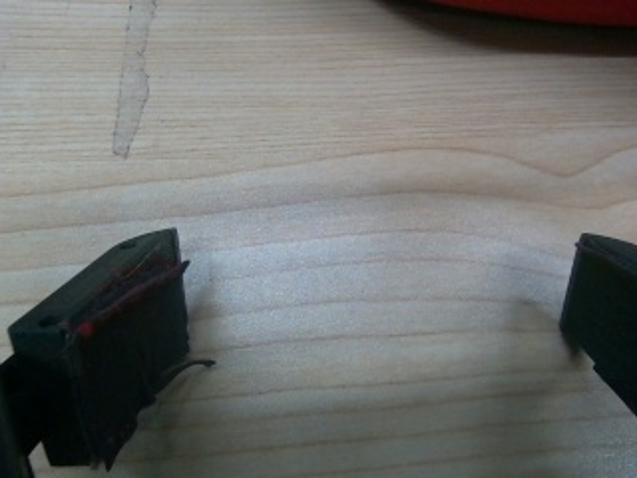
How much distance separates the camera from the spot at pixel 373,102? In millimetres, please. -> It's about 126 millimetres away.
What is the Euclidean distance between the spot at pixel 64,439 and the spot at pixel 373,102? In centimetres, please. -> 10.7 centimetres
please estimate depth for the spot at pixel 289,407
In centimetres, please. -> 9.0 centimetres from the camera.
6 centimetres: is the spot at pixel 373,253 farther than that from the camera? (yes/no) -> yes
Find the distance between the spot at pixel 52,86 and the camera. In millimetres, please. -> The camera is 132 millimetres from the spot at pixel 52,86.
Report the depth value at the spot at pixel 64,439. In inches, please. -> About 2.4 inches.
